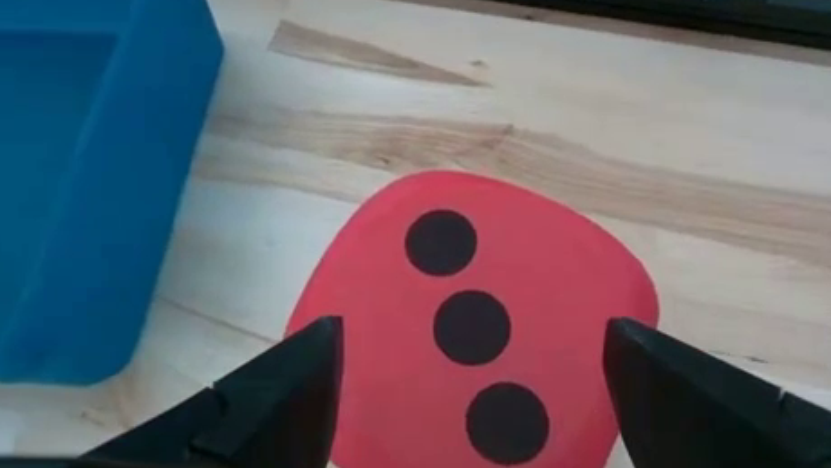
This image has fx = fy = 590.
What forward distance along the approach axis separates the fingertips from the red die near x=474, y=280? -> 0.028 meters.
